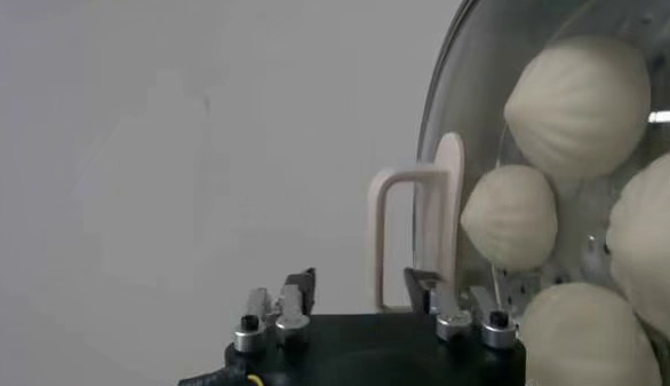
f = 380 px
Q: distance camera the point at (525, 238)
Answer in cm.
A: 24.7 centimeters
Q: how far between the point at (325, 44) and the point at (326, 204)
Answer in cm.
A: 21.5 centimeters
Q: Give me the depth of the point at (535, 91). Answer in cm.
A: 20.0 centimeters
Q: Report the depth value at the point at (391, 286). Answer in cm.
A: 54.1 centimeters
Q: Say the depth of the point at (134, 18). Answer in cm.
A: 48.6 centimeters
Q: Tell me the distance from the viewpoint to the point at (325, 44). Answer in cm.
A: 49.7 centimeters
